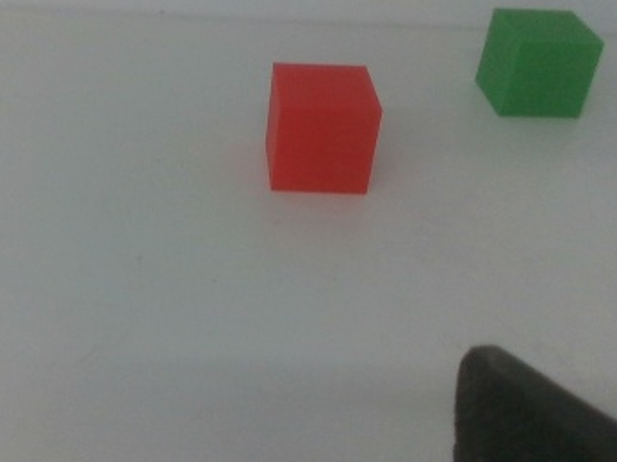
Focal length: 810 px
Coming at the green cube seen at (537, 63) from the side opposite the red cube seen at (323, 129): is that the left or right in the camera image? right
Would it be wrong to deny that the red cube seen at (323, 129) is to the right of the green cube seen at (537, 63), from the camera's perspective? no
